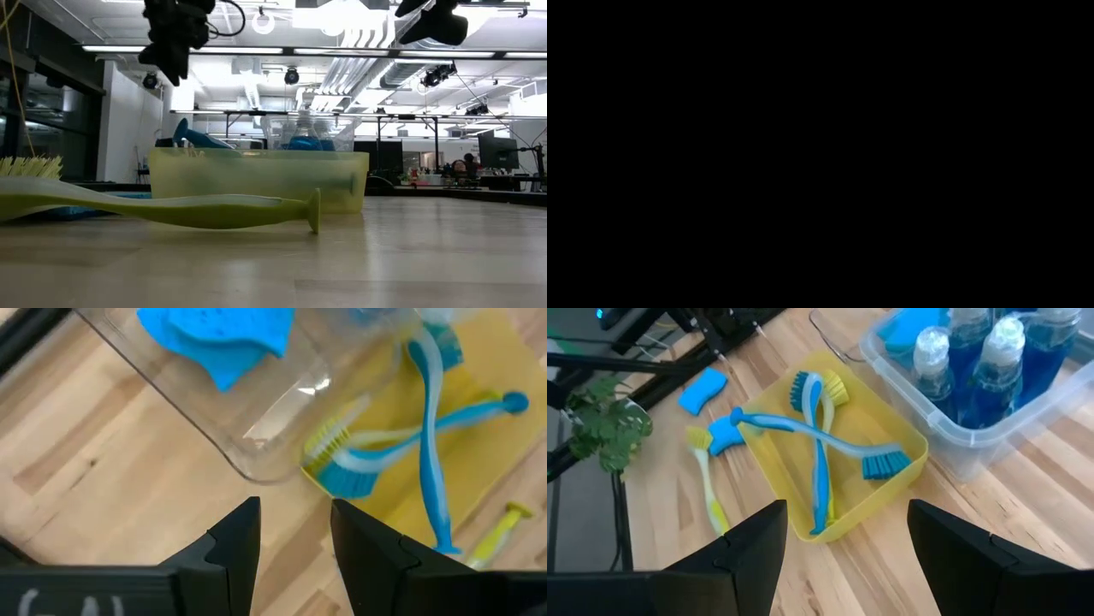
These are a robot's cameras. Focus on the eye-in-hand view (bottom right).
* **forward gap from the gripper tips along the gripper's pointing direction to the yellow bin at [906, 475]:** 20.5 cm.
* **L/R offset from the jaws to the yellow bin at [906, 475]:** Right by 8.4 cm.
